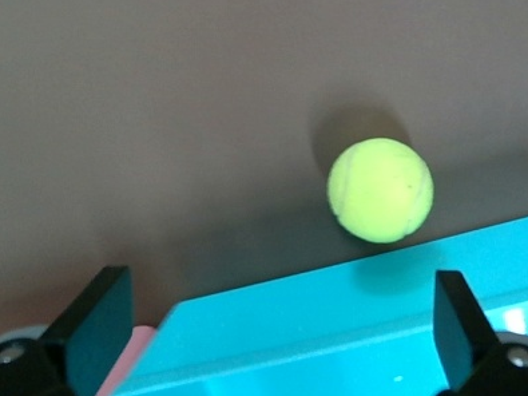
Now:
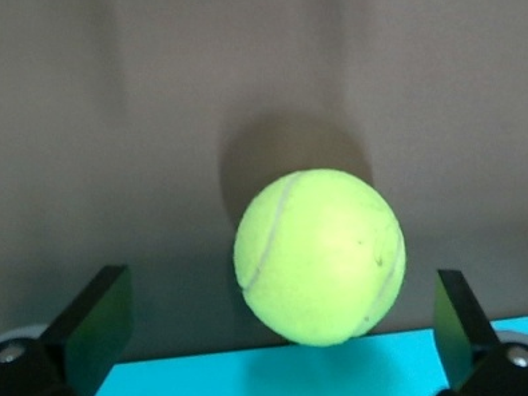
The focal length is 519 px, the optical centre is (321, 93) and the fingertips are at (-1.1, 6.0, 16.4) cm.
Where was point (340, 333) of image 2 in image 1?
[395, 230]
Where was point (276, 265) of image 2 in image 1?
[351, 198]
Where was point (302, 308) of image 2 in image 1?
[370, 219]
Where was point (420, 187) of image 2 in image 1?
[442, 138]
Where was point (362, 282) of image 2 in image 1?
[402, 199]
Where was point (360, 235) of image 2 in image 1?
[395, 172]
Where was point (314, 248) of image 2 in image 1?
[371, 184]
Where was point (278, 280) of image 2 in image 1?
[354, 206]
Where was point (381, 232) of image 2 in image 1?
[409, 169]
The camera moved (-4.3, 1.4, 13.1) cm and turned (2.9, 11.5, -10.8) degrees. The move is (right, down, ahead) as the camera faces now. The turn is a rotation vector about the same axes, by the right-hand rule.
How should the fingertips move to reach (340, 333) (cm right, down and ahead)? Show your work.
Same point in image 1: (395, 230)
Lens distortion: small
Corrected for the turn = (395, 230) rotated by (-2.9, -11.5, 10.8) degrees = (261, 260)
Shift in x = 261 - 340 = -79 px
Pixels from centre = 261 - 321 = -60 px
Depth = (focal length * move right - pixels from centre * move ahead) / shift = (519 * (-4.3) - (-60) * 13.1) / (-79) = (-2231.7 - (-786)) / (-79) = -1445.7 / (-79) = 18.3 cm
Right of the camera = (x - centre x) * depth / focal length = (340 - 321) * 18.3 / 519 = 0.7 cm
Down from the camera = (y - centre y) * depth / focal length = (333 - 93) * 18.3 / 519 = 8.5 cm
Offset = (right, down, depth) - fingertips = (0.7, 8.5, 18.3) - (-1.1, 6.0, 16.4) = (1.8, 2.5, 1.9) cm
Between the fingers? no
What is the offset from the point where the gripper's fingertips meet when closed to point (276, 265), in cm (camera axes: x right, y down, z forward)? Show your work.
Same point in image 1: (351, 198)
Lens distortion: small
Corrected for the turn = (351, 198) rotated by (-2.9, -11.5, 10.8) degrees = (223, 221)
Shift in x = 223 - 276 = -53 px
Pixels from centre = 223 - 321 = -98 px
Depth = (focal length * move right - pixels from centre * move ahead) / shift = (519 * (-4.3) - (-98) * 13.1) / (-53) = (-2231.7 - (-1283.8)) / (-53) = -947.9 / (-53) = 17.9 cm
Right of the camera = (x - centre x) * depth / focal length = (276 - 321) * 17.9 / 519 = -1.6 cm
Down from the camera = (y - centre y) * depth / focal length = (265 - 93) * 17.9 / 519 = 5.9 cm
Offset = (right, down, depth) - fingertips = (-1.6, 5.9, 17.9) - (-1.1, 6.0, 16.4) = (-0.5, -0.1, 1.5) cm
Between the fingers? no
